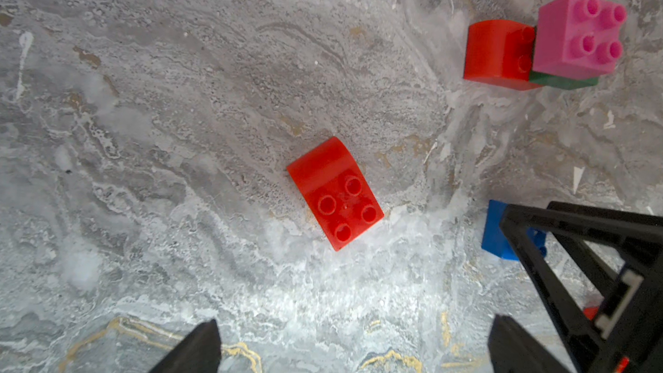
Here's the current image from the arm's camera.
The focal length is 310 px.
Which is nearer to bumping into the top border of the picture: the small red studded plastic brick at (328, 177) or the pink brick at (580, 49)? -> The pink brick.
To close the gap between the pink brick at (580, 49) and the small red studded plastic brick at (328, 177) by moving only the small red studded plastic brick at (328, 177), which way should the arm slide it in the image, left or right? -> Right.
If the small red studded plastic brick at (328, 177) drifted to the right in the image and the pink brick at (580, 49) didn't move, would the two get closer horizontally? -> Yes.
